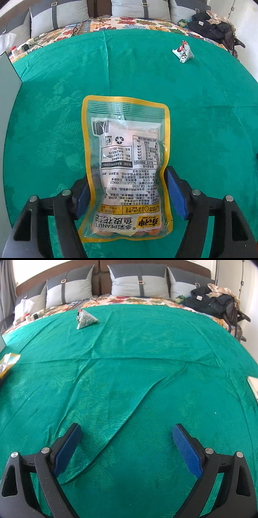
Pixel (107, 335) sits 9.1 inches from the camera.
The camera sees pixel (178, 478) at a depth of 3.3 inches.
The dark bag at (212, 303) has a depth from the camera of 27.3 inches.
